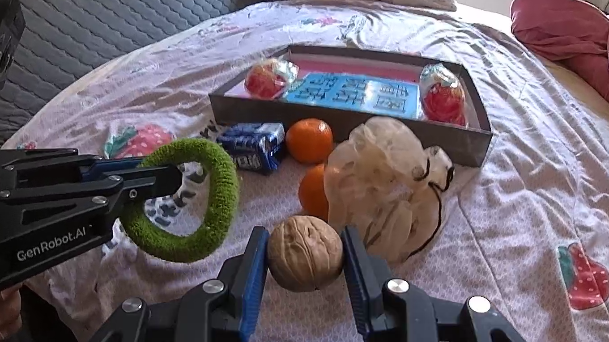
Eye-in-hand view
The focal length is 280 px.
Locate the crinkly pale bag with one point.
=> (380, 182)
Grasp planning: width of the brown walnut (centimeters)?
=> 3.0 cm
